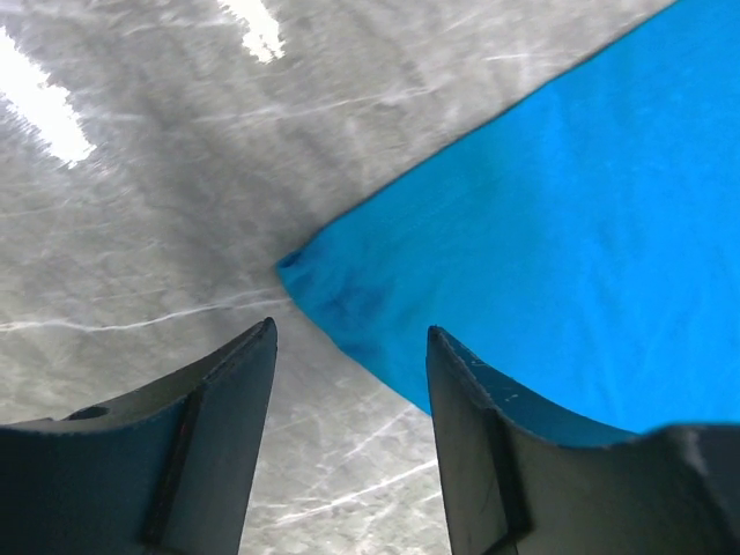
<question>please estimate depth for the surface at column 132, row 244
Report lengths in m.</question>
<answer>Around 0.147 m.</answer>
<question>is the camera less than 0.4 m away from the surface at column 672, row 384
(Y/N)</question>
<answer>Y.</answer>
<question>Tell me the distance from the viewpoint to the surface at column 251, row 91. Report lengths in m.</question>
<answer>Around 0.140 m.</answer>
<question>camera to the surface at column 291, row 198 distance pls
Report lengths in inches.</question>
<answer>Around 6.3 in.</answer>
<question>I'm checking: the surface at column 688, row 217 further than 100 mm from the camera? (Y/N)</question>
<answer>Y.</answer>
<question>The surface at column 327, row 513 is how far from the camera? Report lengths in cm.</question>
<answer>Around 24.2 cm.</answer>
